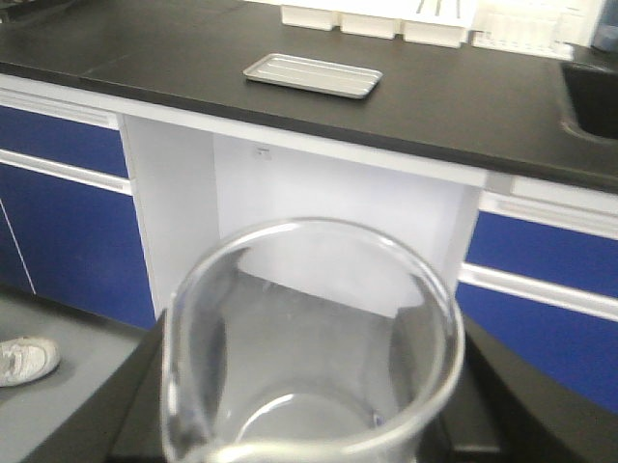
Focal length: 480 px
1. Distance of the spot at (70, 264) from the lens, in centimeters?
122.6 centimeters
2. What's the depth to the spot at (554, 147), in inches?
28.4 inches
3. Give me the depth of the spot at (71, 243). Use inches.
46.2 inches
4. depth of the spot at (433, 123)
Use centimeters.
77.2 centimeters
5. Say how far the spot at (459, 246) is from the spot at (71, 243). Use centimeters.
90.2 centimeters
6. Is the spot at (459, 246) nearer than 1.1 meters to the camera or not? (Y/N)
Y
